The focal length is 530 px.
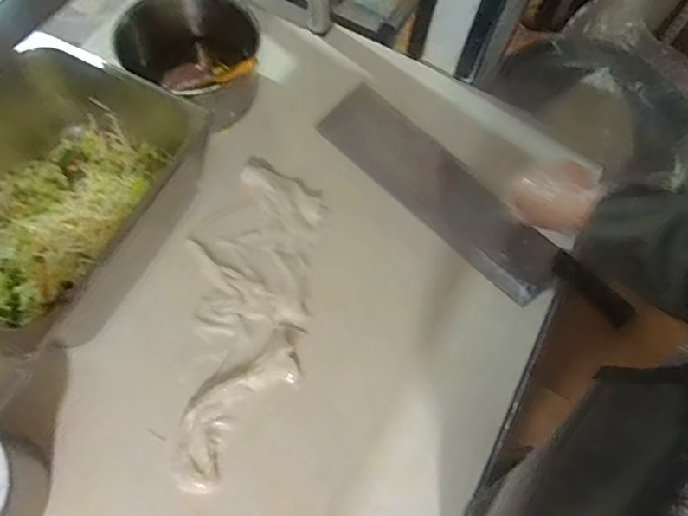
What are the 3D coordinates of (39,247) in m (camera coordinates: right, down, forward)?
(-0.364, -0.013, 0.634)

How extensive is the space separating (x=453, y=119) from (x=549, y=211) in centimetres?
26.4

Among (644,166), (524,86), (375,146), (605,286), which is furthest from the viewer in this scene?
(524,86)

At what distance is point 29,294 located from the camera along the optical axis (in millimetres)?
622

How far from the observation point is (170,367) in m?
0.638

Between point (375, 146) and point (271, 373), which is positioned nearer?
point (271, 373)

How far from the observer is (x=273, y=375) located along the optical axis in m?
0.628

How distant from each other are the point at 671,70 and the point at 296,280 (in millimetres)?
1015

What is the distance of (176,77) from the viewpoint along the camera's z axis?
78.4cm

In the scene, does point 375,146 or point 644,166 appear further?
point 644,166

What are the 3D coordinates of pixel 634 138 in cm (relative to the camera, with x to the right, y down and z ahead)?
(61.2, -25.0, 111.7)

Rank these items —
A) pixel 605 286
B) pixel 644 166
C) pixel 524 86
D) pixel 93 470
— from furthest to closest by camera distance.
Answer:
pixel 524 86
pixel 644 166
pixel 605 286
pixel 93 470

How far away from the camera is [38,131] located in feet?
2.454

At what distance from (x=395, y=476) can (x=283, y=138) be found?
0.478 meters

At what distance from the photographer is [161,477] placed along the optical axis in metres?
0.589

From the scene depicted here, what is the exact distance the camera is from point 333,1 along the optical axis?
895mm

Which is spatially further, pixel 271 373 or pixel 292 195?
pixel 292 195

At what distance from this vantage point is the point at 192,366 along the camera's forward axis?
2.099 feet

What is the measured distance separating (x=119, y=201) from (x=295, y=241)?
0.232 metres

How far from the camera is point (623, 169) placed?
108.1 centimetres

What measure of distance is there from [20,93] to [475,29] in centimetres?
63.7

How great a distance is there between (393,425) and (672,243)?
351mm

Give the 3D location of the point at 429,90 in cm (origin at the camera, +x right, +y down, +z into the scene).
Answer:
(13.4, -26.2, 83.1)
